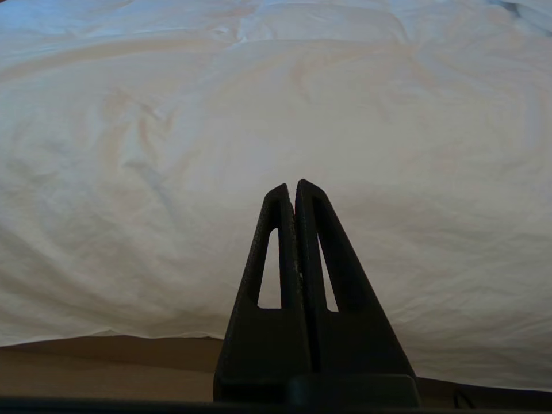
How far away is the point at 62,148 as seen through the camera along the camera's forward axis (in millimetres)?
401

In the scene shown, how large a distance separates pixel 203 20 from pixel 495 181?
62.5 centimetres

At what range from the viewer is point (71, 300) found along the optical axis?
413 mm

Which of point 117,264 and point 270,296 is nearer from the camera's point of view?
point 270,296

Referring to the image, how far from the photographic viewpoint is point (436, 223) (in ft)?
1.15

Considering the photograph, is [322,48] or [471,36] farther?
[471,36]

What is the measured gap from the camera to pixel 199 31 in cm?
68.4

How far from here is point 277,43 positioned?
2.036ft

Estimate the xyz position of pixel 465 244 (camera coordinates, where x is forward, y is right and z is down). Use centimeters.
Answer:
(34.8, 17.3, 3.5)

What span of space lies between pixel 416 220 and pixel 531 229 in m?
0.10

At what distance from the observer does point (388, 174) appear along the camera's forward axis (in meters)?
0.36

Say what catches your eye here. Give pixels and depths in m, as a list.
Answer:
- duvet (178, 173): 0.382 m

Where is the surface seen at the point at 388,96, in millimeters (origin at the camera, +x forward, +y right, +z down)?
(445, 132, -129)

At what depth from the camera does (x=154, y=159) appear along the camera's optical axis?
0.39 meters

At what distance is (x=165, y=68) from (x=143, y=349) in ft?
1.84

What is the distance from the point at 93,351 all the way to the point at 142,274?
543mm

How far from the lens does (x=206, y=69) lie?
20.93 inches

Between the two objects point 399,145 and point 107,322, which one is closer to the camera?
point 399,145
